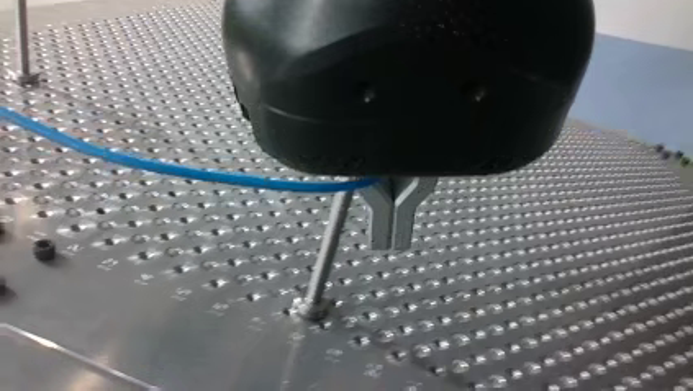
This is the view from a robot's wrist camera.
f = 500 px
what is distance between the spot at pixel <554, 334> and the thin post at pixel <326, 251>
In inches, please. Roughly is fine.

6 inches

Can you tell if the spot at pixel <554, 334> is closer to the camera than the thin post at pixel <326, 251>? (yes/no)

no

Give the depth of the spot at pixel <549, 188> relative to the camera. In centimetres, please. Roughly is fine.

50 centimetres

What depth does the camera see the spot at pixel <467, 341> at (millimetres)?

274 millimetres

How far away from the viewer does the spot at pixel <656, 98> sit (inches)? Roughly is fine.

41 inches

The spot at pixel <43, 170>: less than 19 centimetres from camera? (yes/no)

no

